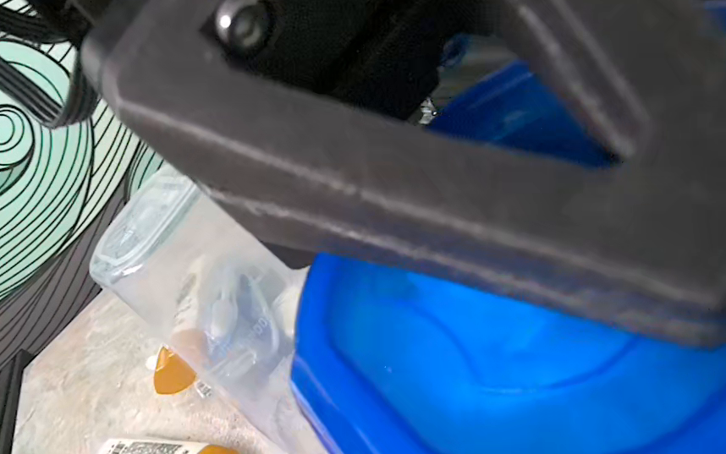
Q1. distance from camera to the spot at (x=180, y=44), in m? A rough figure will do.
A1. 0.08 meters

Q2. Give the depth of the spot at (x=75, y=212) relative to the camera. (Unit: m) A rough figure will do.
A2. 0.60 meters

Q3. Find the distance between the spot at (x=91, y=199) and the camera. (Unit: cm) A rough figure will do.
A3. 61 centimeters

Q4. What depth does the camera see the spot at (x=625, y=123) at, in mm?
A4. 74 millimeters

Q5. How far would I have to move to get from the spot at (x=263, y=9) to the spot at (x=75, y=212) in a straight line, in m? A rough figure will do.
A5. 0.61 meters

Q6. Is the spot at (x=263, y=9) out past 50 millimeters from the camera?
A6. yes

